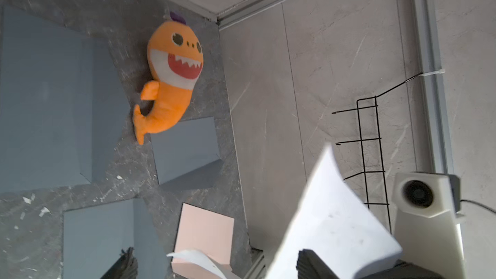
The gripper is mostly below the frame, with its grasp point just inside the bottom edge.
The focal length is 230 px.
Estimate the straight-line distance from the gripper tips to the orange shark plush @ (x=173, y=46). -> About 15.4 in
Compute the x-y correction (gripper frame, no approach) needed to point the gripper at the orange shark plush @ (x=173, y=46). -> Left by 3.1 in, up by 1.3 in
